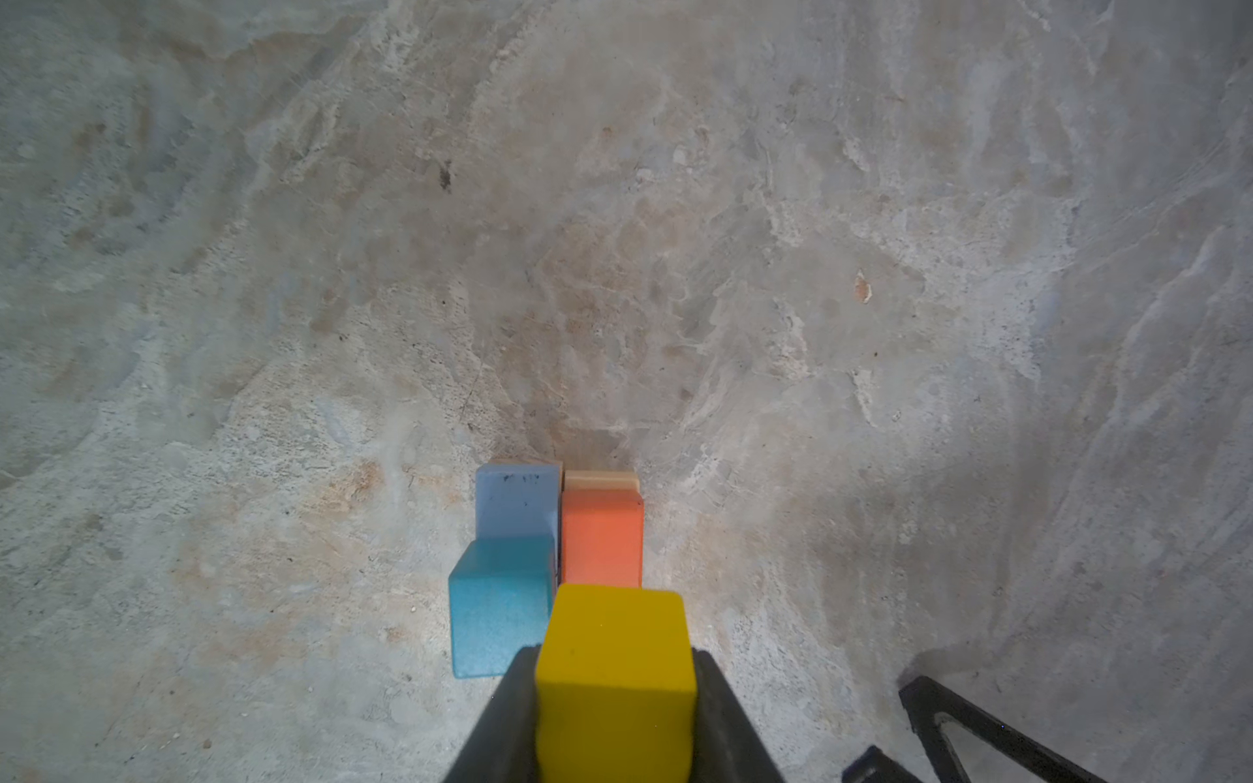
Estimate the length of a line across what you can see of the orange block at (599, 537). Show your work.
Real size ≈ 2.9 cm
Opposite edges: (561, 537), (642, 538)
Size in pixels = sqrt((642 - 561)^2 + (538 - 537)^2) = 81 px
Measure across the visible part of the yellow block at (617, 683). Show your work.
Real size ≈ 2.8 cm
Opposite edges: (536, 683), (695, 683)
Size in pixels = 695 - 536 = 159 px
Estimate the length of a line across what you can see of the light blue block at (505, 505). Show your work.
Real size ≈ 2.9 cm
Opposite edges: (475, 505), (558, 506)
Size in pixels = sqrt((558 - 475)^2 + (506 - 505)^2) = 83 px
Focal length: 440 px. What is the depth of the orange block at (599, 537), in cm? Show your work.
Depth = focal length * real size / size in pixels = 440 * 2.9 / 81 = 15.8 cm
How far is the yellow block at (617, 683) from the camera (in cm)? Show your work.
Depth = focal length * real size / size in pixels = 440 * 2.8 / 159 = 7.7 cm
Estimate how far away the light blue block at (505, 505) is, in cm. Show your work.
Depth = focal length * real size / size in pixels = 440 * 2.9 / 83 = 15.4 cm
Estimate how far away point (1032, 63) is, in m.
0.186
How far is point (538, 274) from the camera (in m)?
0.177
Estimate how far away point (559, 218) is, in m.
0.176
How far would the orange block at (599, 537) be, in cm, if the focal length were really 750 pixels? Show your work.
Depth = focal length * real size / size in pixels = 750 * 2.9 / 81 = 26.9 cm
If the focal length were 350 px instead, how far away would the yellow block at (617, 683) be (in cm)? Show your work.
Depth = focal length * real size / size in pixels = 350 * 2.8 / 159 = 6.2 cm
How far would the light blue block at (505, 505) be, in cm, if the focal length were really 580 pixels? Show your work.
Depth = focal length * real size / size in pixels = 580 * 2.9 / 83 = 20.3 cm
